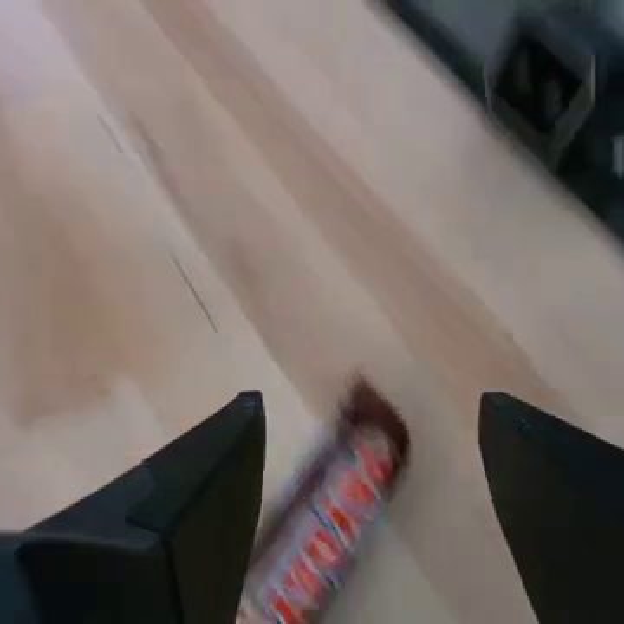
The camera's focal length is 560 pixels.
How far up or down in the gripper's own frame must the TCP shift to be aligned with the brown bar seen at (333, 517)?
5.6 centimeters down

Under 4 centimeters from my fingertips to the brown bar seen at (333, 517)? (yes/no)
No

